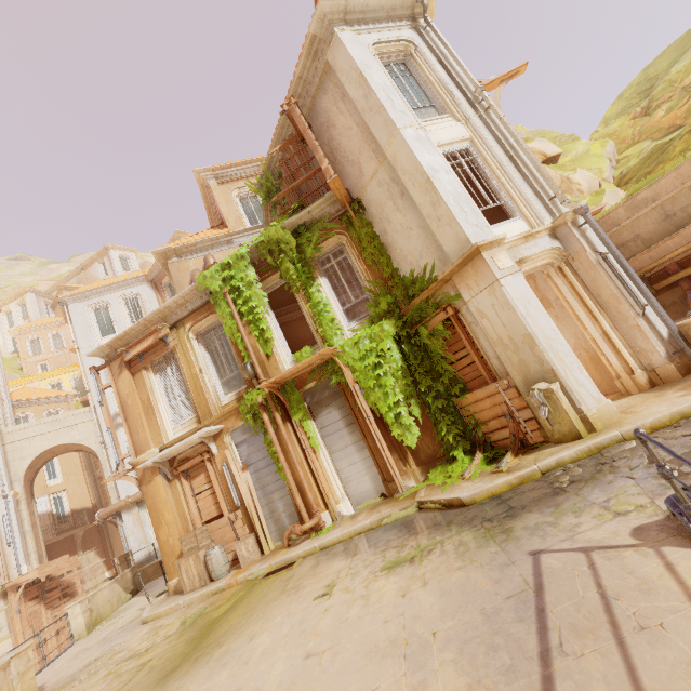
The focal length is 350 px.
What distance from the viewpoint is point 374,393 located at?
1002 centimetres

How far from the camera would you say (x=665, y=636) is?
2.36 metres

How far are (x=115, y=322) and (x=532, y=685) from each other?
3114 centimetres

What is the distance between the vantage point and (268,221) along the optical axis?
16630 mm

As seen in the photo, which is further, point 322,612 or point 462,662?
point 322,612

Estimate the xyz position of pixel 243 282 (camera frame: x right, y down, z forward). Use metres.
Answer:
(-3.39, -2.09, 11.54)

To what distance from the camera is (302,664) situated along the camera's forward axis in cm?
410

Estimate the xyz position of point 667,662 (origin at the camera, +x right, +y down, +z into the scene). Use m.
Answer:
(2.04, 2.00, 2.19)

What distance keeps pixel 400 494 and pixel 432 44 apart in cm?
1325

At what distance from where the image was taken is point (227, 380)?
12412 mm

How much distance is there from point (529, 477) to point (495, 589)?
3.20m

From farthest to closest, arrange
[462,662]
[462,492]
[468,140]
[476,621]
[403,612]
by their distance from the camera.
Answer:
[468,140] → [462,492] → [403,612] → [476,621] → [462,662]

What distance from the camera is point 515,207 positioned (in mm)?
9242

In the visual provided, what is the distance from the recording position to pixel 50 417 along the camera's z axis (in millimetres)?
23298

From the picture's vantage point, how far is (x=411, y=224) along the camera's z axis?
374 inches

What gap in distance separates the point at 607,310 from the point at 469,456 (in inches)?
191

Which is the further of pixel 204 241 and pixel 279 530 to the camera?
pixel 204 241

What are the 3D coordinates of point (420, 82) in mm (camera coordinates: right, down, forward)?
(2276, -8022, 10590)

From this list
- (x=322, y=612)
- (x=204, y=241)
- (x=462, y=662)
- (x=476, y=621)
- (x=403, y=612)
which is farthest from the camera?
(x=204, y=241)

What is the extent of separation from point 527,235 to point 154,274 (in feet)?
91.1

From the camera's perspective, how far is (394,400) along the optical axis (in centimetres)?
973

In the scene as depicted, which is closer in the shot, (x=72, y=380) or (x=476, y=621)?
(x=476, y=621)

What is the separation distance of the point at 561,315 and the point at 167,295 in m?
27.1
